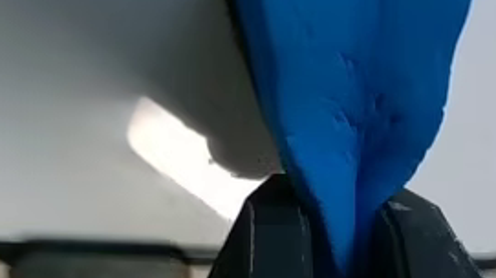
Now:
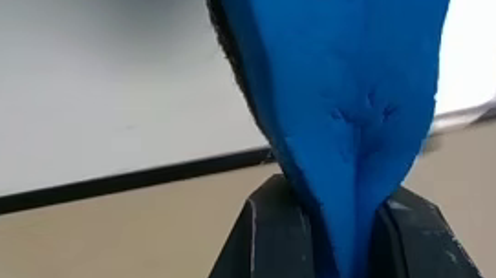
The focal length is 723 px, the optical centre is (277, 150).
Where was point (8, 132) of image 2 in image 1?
out of view
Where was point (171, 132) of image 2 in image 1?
out of view
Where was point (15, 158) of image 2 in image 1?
out of view
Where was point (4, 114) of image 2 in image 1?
out of view
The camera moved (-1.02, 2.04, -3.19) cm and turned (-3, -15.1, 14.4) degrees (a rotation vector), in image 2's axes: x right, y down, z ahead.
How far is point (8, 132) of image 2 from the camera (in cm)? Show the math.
Match in image 1: out of view, so can't triangulate
Depth ≈ 15.4 cm
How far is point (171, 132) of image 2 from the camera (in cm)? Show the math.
Match in image 1: out of view, so can't triangulate
Depth ≈ 16.2 cm
